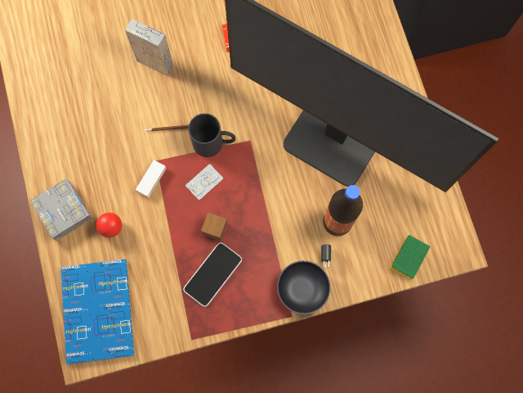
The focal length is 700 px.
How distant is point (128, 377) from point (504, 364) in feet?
4.370

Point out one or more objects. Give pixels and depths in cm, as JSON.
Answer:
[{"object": "box", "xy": [60, 210], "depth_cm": 177.0}, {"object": "book", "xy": [96, 311], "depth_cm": 173.4}]

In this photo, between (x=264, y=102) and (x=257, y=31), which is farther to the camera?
(x=264, y=102)

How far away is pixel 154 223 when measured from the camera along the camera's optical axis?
5.911ft

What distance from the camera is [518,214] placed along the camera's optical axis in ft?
8.654

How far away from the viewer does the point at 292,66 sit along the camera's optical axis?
5.133ft

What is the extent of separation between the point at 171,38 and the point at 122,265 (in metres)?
0.634

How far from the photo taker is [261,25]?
147.2cm

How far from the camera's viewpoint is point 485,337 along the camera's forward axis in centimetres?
252.5

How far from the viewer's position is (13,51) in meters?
1.918

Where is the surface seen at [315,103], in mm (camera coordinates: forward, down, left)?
(1673, -220, -129)

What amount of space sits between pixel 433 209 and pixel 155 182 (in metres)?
0.718

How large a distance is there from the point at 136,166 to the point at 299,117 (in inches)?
17.57

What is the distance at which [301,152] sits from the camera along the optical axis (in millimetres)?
1840

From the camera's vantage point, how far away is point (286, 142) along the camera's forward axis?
6.060 ft

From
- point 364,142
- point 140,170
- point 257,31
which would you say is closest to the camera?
point 257,31

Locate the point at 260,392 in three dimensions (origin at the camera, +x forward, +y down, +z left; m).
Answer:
(2.474, 0.687, 0.004)
